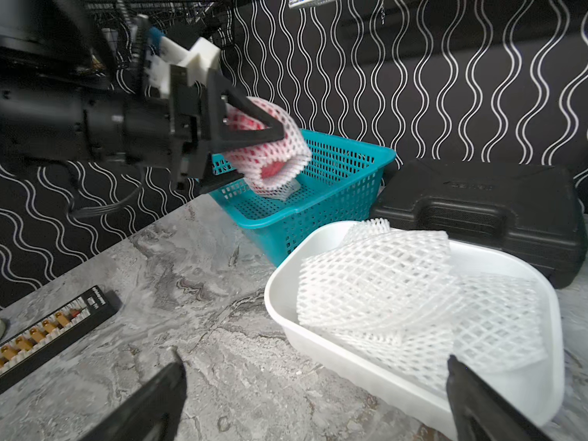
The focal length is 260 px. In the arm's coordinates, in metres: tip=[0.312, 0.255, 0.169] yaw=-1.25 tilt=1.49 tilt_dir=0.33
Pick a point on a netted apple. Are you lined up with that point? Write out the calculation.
Netted apple: at (274, 166)
Spot straight below the gripper: below the image
Gap right in the image ≈ -0.054 m
Gap up in the image ≈ 0.237 m
Image right, in the arm's axes = (cos(yaw), sin(yaw)) = (cos(-1.25), sin(-1.25)) = (0.315, -0.949)
Image up, in the arm's axes = (-sin(yaw), cos(yaw)) = (0.949, 0.315)
Move = gap right × image right + gap up × image up = -0.054 × (0.315, -0.949) + 0.237 × (0.949, 0.315) = (0.208, 0.126) m
Goal = tip + move = (0.312, 0.255) + (0.208, 0.126) = (0.520, 0.381) m
Length of the move = √(0.208² + 0.126²) = 0.243 m
Lined up (within 0.02 m)? 0.243 ≥ 0.02, so no
